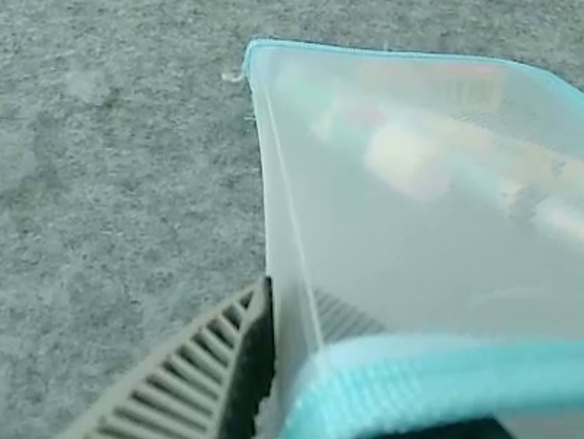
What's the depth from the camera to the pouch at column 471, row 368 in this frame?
Approximately 9.6 centimetres.
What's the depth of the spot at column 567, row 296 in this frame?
Approximately 18.5 centimetres.
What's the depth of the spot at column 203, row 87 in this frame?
Approximately 25.1 centimetres.
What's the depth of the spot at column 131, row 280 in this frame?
Approximately 20.8 centimetres.
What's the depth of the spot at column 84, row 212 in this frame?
Approximately 22.2 centimetres.
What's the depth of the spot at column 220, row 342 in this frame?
Approximately 11.7 centimetres.
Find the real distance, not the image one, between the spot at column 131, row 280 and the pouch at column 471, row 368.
Estimated: 13.5 centimetres.
